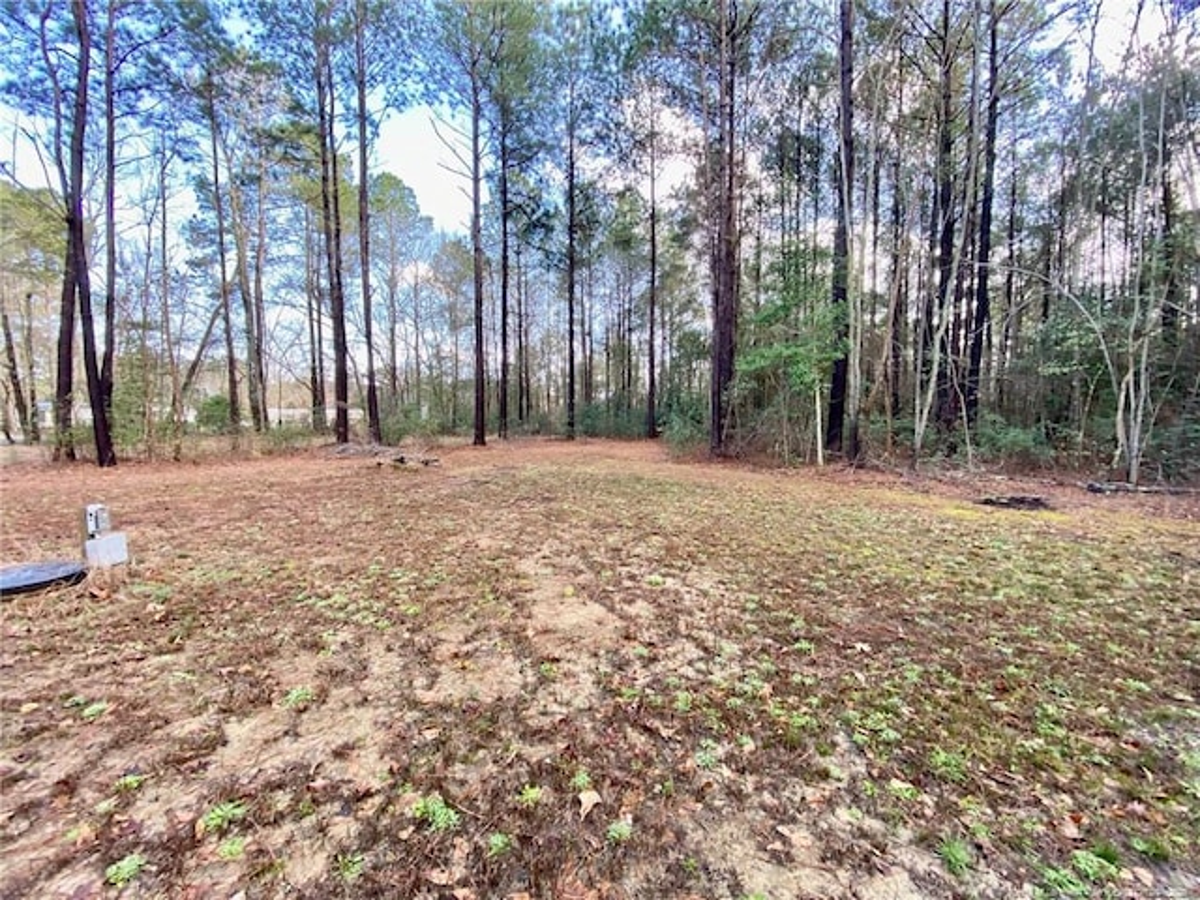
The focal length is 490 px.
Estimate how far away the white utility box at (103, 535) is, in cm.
288.3
